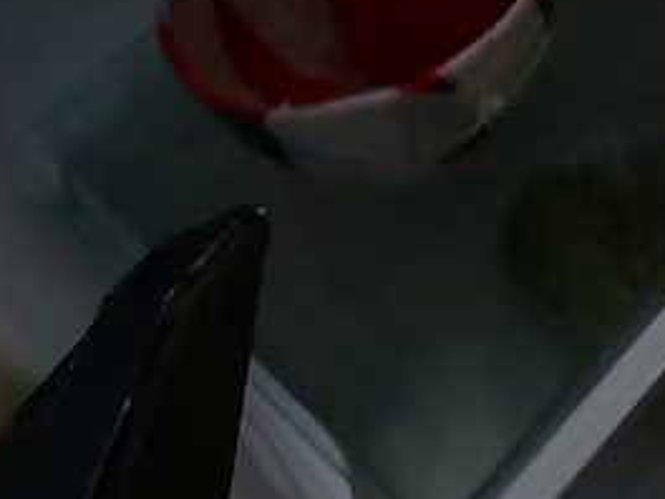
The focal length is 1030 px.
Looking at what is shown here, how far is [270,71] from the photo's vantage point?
0.385 m

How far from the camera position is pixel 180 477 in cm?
8.6

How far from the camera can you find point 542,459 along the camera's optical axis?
27.2 cm

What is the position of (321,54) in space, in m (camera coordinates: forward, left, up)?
(0.391, 0.004, 0.076)

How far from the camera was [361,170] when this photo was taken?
360mm

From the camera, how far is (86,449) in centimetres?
7.6

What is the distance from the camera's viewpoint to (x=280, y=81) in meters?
0.387

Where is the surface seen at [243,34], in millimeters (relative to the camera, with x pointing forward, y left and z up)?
(379, 33, 80)

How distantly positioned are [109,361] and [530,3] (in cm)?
25.9

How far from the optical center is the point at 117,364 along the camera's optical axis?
0.269ft

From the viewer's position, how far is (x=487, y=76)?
327 millimetres

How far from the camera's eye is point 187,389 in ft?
0.287

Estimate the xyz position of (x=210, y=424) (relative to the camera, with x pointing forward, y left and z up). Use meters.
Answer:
(0.094, 0.010, -0.015)
